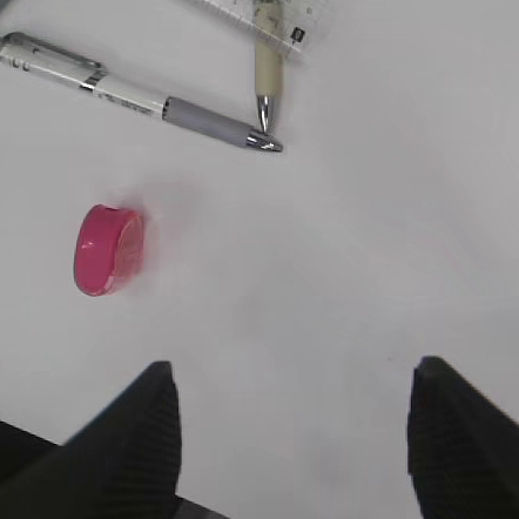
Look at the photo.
the move, not forward, that aims the claw at the grey pen?
Answer: left 0.070 metres and up 0.028 metres
how much further does the gripper need to advance to be level with the pink sharpener
Answer: 0.136 metres
Side offset from my fingertips to the pink sharpener?
Answer: left 0.078 metres
